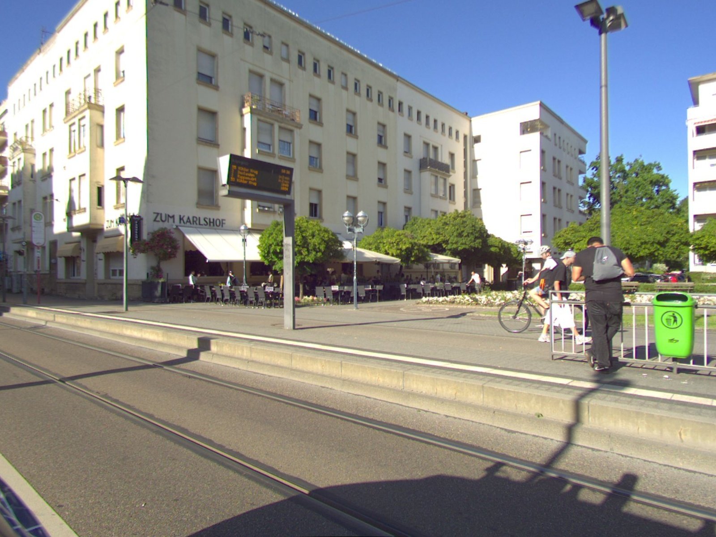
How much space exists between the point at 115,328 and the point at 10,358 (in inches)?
98.0

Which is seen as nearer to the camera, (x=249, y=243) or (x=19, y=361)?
(x=19, y=361)

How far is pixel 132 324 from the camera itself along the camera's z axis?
10889 millimetres

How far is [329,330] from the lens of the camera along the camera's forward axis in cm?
992

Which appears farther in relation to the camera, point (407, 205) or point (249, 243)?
point (407, 205)

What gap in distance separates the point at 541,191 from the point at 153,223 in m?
38.0

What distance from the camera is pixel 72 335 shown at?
1130 cm

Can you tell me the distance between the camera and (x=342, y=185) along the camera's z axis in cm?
3394

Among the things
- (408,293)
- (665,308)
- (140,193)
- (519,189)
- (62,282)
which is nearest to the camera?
(665,308)

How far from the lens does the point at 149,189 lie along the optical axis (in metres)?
22.7

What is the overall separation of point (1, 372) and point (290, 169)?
617 cm

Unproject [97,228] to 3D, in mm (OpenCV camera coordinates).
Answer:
(-15175, -2245, 25782)

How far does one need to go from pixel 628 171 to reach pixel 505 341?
74.0 m

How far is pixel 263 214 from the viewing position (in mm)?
27025

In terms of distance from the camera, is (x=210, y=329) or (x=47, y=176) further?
(x=47, y=176)

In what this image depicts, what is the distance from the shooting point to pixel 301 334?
28.8 feet

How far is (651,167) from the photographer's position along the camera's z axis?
68082mm

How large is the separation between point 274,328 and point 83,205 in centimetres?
2227

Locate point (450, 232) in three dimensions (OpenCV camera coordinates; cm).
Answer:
(696, -265, 3369)

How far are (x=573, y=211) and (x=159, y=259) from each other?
48.4 m

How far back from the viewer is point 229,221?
2625 centimetres

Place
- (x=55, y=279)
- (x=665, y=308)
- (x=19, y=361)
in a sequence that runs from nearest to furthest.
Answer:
(x=665, y=308) → (x=19, y=361) → (x=55, y=279)

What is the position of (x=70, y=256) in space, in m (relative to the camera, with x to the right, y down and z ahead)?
(-18.30, -0.73, 28.13)
